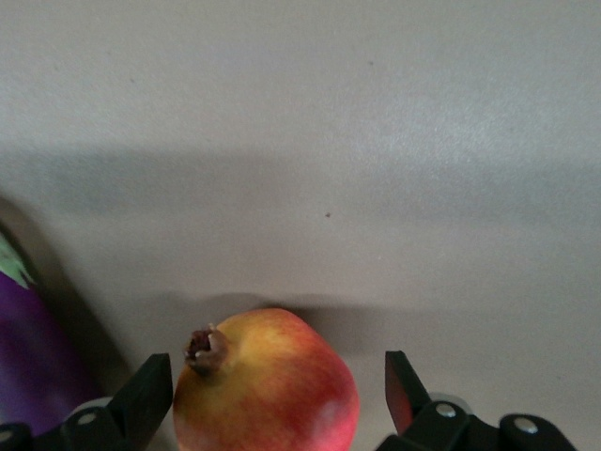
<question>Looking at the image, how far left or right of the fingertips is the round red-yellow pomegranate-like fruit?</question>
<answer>0.3 centimeters to the left</answer>
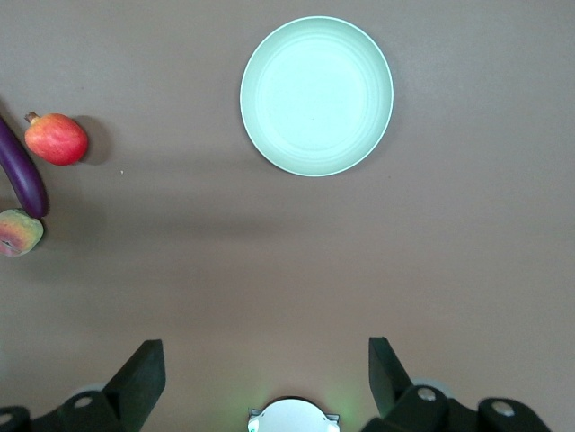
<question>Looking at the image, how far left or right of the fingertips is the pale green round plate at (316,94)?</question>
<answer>5.5 centimeters to the right</answer>
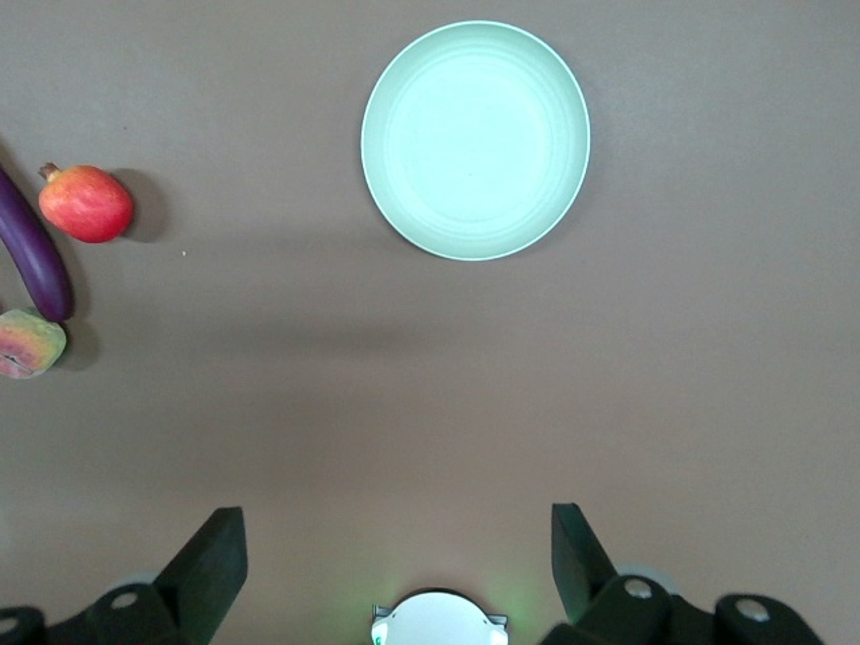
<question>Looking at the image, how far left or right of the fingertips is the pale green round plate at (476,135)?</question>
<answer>5.8 centimeters to the right</answer>
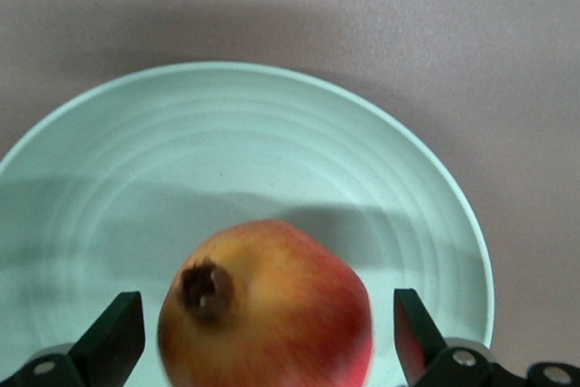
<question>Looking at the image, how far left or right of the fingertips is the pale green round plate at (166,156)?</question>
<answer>4.5 centimeters to the left</answer>
